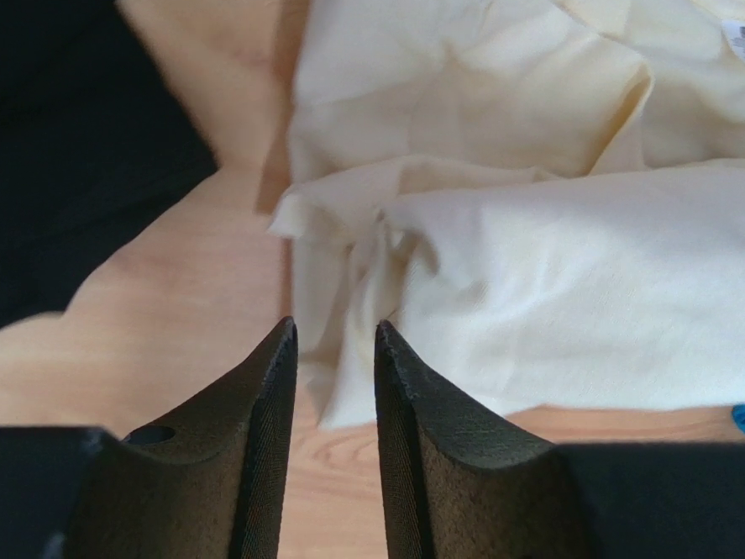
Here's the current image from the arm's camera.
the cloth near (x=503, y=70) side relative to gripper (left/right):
right
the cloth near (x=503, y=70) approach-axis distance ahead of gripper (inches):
4.1
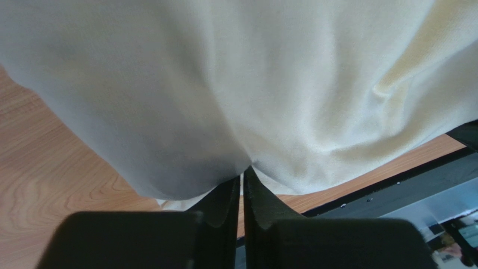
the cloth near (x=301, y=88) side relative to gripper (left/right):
right
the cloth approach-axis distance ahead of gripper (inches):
0.6
